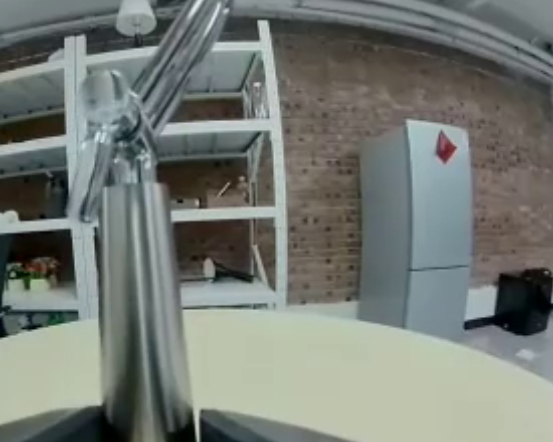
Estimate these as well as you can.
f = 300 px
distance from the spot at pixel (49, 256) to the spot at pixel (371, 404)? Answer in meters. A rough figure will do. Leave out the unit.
2.1
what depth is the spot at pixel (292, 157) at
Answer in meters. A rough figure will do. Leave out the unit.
2.2
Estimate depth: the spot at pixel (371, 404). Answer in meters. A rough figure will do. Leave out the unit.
0.4
